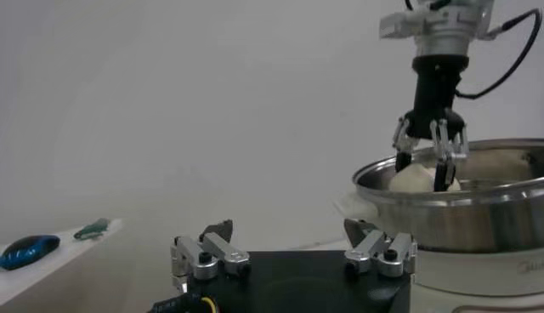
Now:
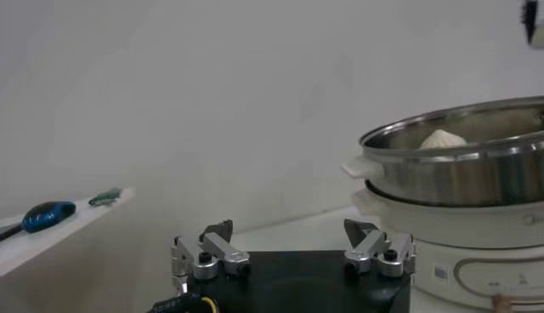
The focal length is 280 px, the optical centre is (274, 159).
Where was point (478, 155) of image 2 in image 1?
[470, 201]
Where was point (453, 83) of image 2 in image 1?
hidden
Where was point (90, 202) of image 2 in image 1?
[75, 236]
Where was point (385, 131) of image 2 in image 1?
[378, 167]
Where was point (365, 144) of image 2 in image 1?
[358, 182]
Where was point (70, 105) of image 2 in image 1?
[62, 134]
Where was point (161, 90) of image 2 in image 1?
[155, 121]
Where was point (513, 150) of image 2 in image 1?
[505, 197]
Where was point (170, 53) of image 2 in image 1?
[166, 85]
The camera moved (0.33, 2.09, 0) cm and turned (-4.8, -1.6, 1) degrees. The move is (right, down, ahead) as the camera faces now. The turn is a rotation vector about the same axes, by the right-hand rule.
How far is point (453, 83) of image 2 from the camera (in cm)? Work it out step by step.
In image 1: hidden, so can't triangulate
Depth by eye ≈ 69.4 cm
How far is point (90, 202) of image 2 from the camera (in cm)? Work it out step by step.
In image 1: (75, 236)
Lens distortion: small
Without the rotation = (75, 236) rotated by (4.8, 1.6, -1) degrees = (91, 213)
Parallax in y = 213 − 202 = 11 px
Pixels from centre = 213 − 159 = 54 px
Depth = (focal length × move down − pixels from centre × move ahead) / parallax = (280 × 2.09 − 54 × 0) / 11 = (585.2 − 0) / 11 = 585.2 / 11 = 53.2 cm
